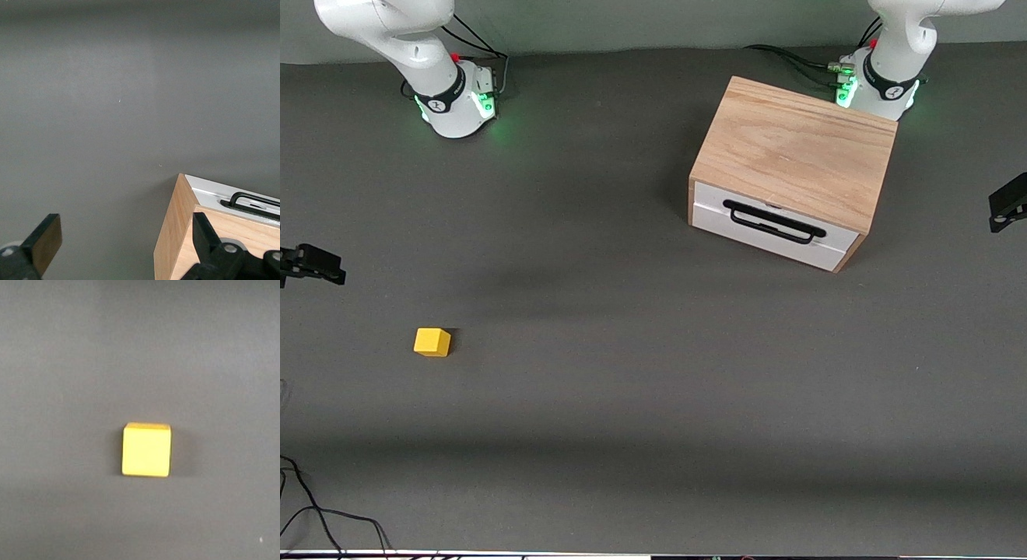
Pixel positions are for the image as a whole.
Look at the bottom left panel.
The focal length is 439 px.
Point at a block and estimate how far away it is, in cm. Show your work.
Pixel: (146, 449)
Endpoints: (120, 449), (171, 450)
Apparent size = √((171 − 120)² + (450 − 449)²) = 51 px
Physical size ≈ 5.4 cm
Depth = focal length × physical size / apparent size = 439 × 5.4 / 51 = 46.5 cm
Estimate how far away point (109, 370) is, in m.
0.503
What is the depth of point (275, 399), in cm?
50.4
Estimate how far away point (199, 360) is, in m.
0.498
